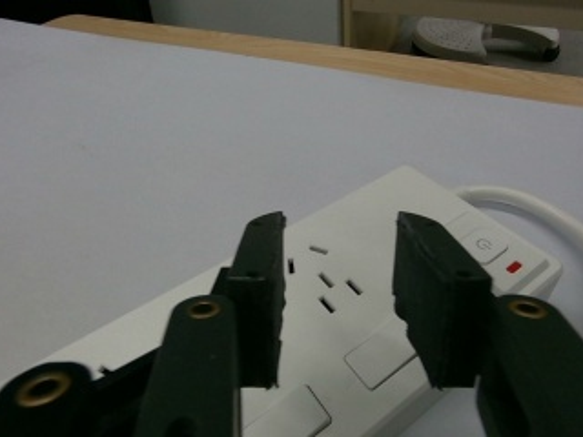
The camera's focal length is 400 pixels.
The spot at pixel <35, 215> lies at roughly 0.236 metres from the camera.
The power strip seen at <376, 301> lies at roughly 0.141 metres from the camera.
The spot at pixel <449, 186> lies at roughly 0.216 metres from the camera.
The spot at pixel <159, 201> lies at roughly 0.234 metres from the camera.
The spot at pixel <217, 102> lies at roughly 0.314 metres from the camera.
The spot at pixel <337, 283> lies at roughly 0.149 metres from the camera.
